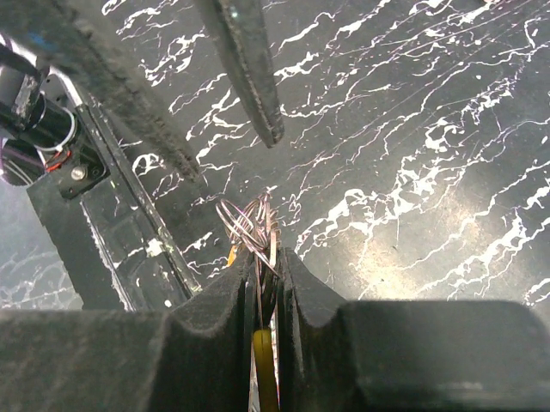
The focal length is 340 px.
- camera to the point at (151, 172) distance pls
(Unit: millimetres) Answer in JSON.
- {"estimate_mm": 434}
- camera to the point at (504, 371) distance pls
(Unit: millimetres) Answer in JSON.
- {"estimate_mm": 30}
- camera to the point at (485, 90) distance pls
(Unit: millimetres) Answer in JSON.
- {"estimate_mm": 393}
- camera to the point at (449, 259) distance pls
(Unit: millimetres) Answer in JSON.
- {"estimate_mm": 354}
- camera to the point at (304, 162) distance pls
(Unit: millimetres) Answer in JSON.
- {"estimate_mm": 405}
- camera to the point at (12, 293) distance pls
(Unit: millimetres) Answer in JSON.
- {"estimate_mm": 423}
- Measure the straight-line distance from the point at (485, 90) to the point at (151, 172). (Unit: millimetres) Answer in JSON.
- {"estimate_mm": 419}
